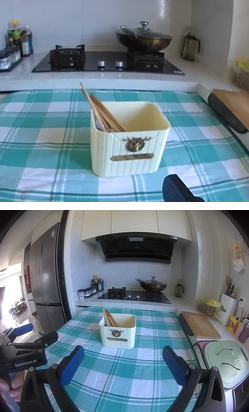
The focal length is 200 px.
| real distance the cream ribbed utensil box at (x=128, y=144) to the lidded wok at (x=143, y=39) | 0.682 meters |
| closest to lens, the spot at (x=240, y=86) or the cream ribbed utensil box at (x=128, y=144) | The cream ribbed utensil box at (x=128, y=144) |
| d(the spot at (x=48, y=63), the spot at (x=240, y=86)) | 1.015 meters |
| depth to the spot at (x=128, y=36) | 0.946 meters |
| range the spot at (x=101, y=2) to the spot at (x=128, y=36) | 0.439 meters |
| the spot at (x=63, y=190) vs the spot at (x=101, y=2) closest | The spot at (x=63, y=190) |
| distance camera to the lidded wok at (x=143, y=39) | 0.936 meters |
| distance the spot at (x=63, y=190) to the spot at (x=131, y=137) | 0.179 meters |
